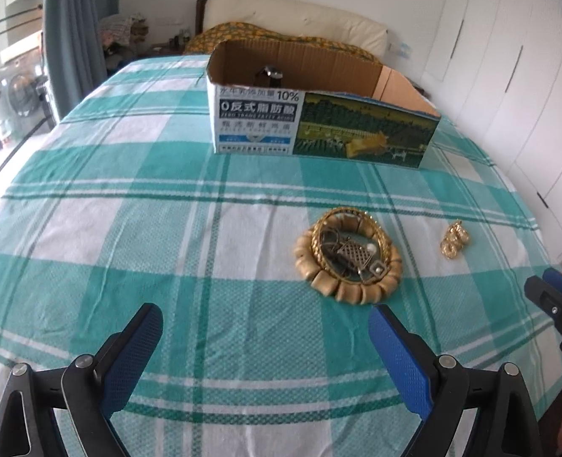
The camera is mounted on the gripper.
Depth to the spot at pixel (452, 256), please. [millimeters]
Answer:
Estimated at 221 millimeters.
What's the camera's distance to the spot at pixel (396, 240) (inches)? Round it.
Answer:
The camera is 9 inches from the spot at pixel (396, 240).
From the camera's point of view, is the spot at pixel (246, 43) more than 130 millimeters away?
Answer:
Yep
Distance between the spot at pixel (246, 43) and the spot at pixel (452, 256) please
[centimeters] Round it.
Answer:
approx 40 centimeters
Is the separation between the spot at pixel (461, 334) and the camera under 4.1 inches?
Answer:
Nope
